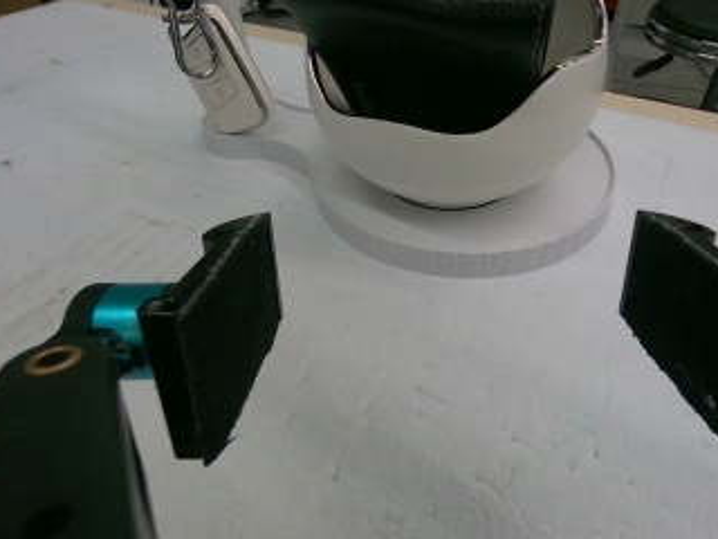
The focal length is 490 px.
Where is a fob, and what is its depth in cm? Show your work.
Location: (232, 90)
Edge pixels: (192, 85), (250, 55)
Apparent size = sqrt((250 - 192)**2 + (85 - 55)**2) = 65 px
True size ~ 3.7 cm
Depth = focal length * true size / apparent size = 490 * 3.7 / 65 = 27.9 cm
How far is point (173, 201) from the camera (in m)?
0.271
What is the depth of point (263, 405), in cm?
17.8
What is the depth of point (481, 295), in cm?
21.6
